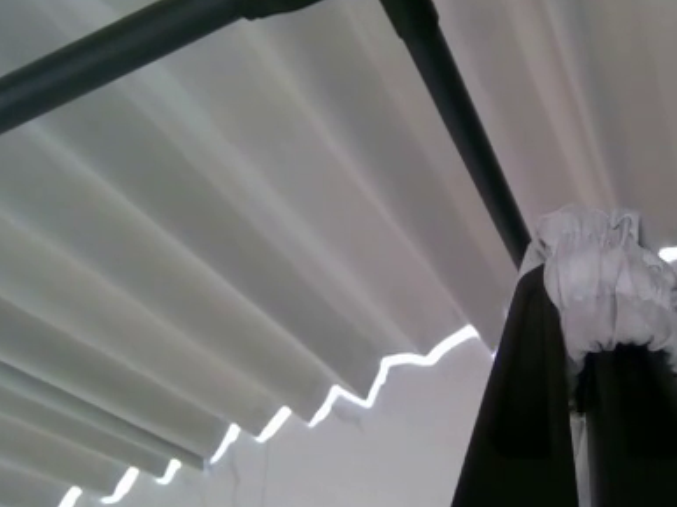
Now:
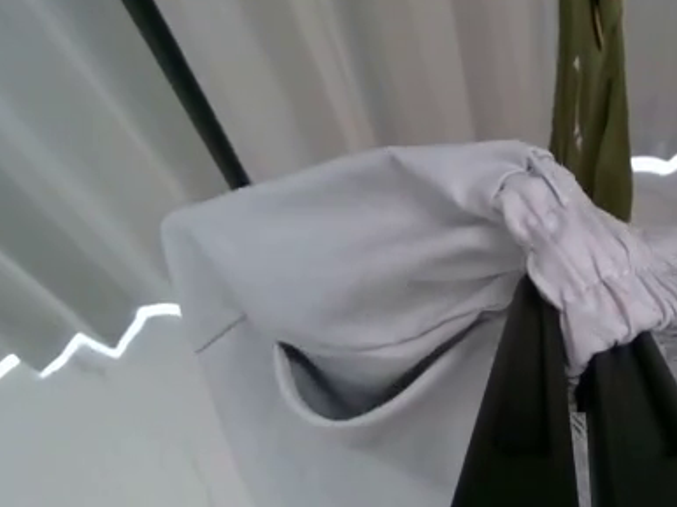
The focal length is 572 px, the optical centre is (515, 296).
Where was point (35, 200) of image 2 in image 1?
[298, 274]
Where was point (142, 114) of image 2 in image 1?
[383, 185]
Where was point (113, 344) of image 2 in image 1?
[364, 395]
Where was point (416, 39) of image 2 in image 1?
[650, 61]
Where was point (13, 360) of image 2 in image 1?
[286, 411]
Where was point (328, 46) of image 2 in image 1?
[556, 86]
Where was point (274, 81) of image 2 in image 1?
[501, 132]
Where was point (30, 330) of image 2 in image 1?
[298, 385]
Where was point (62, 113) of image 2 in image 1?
[316, 195]
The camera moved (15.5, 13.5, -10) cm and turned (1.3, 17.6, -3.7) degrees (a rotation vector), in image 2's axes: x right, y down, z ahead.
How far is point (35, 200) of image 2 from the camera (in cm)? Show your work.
Same point in image 1: (298, 274)
Lens distortion: too large to triangulate
Depth by eye ≈ 117.2 cm
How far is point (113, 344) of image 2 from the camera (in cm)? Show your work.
Same point in image 1: (364, 395)
Lens distortion: small
With the camera's turn undone = (364, 395) rotated by (-1.3, -17.6, 3.7) degrees = (143, 406)
Shift in y = 406 - 344 = 62 px
Pixels from centre = 406 - 296 = 110 px
Depth = (focal length * move down - pixels from centre * move ahead) / shift = (572 * 13.5 - 110 * (-10)) / 62 = (7722 - (-1100)) / 62 = 8822 / 62 = 142.3 cm
